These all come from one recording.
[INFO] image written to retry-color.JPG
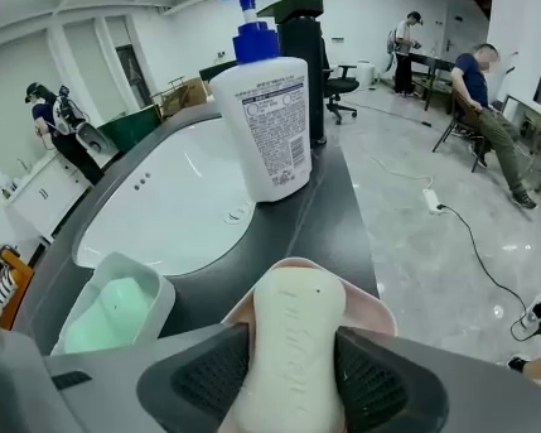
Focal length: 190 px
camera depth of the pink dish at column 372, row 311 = 102 mm
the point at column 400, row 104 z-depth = 2600 mm
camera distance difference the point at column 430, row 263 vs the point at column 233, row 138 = 659 mm
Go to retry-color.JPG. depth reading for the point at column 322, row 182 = 198 mm
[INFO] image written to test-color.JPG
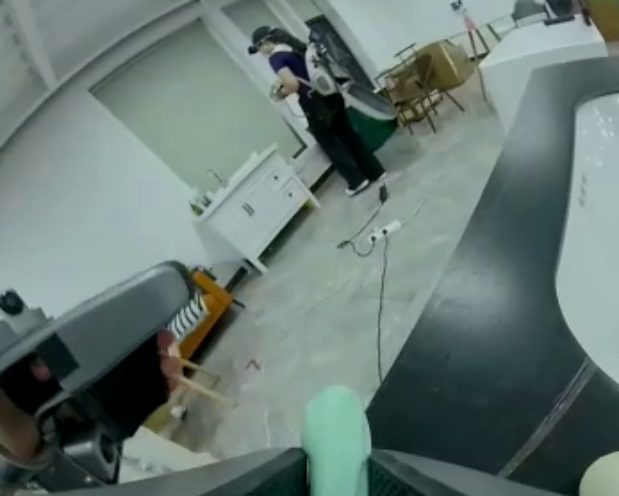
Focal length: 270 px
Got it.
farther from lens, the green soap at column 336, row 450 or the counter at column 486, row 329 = the counter
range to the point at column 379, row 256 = 1640 mm
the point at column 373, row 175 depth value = 2501 mm
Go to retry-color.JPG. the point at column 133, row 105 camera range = 3302 mm
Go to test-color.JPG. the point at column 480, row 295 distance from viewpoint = 164 mm
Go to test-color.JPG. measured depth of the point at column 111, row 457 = 112 mm
